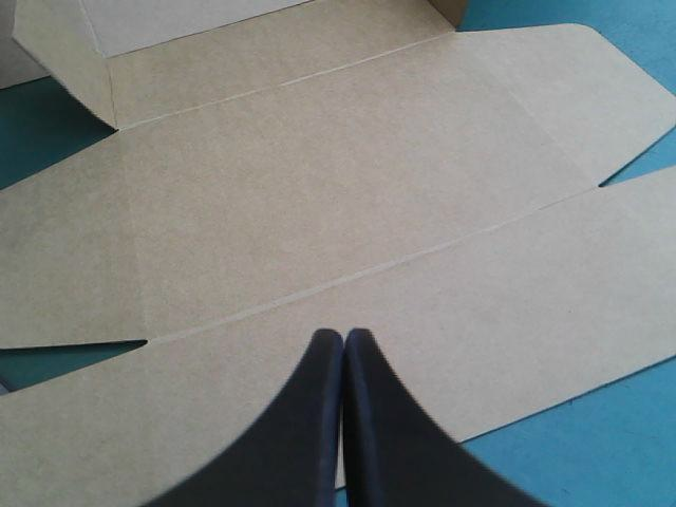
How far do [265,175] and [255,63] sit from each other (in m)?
0.124

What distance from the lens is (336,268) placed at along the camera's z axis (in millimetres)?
300

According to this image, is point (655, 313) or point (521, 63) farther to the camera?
point (521, 63)

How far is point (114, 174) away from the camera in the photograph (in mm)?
360

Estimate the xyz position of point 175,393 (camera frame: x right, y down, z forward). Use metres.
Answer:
(-0.081, 0.083, 0.264)

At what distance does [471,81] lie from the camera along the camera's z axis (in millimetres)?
387

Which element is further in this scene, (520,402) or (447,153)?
(447,153)

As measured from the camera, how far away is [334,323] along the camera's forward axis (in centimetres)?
28.0

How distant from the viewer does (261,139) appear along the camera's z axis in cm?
36.9

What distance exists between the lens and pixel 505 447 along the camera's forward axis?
0.238 metres

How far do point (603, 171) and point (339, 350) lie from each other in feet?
0.928

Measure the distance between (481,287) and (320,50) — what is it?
244 mm

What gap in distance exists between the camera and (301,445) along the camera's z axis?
0.073 m

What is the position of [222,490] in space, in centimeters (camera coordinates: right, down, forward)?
(-1.3, 3.0, 6.1)

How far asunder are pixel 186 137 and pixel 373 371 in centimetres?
31.6

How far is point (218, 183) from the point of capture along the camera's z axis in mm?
347

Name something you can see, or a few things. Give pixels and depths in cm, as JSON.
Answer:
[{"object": "flat lid", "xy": [318, 190], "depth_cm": 33.7}]

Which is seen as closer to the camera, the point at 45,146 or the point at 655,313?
the point at 655,313
